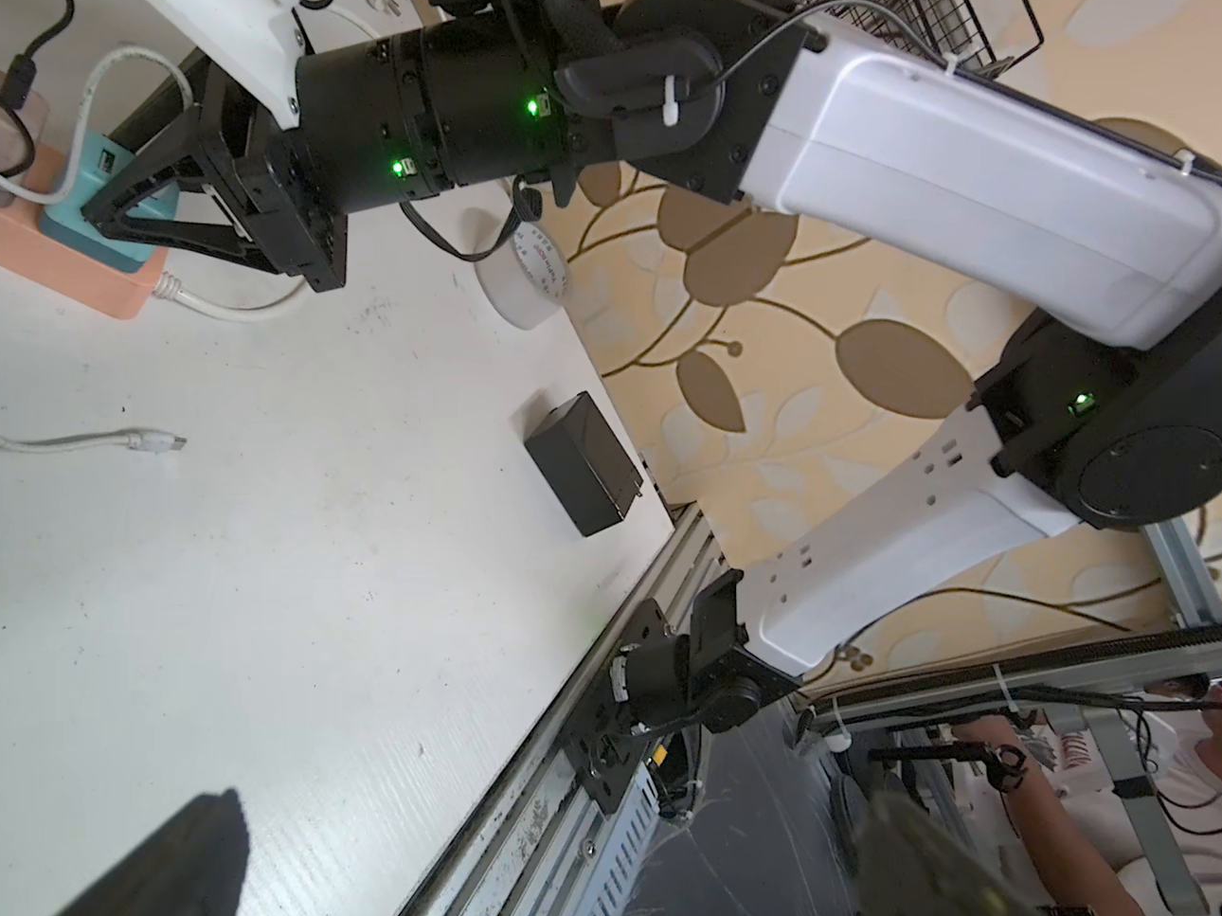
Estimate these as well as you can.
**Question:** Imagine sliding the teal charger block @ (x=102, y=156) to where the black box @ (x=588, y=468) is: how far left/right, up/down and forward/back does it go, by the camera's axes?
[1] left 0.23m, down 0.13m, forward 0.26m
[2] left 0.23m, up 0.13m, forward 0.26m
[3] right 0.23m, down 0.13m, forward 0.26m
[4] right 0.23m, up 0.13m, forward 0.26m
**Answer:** [3] right 0.23m, down 0.13m, forward 0.26m

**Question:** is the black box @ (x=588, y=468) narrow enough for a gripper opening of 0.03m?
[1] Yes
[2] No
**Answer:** [2] No

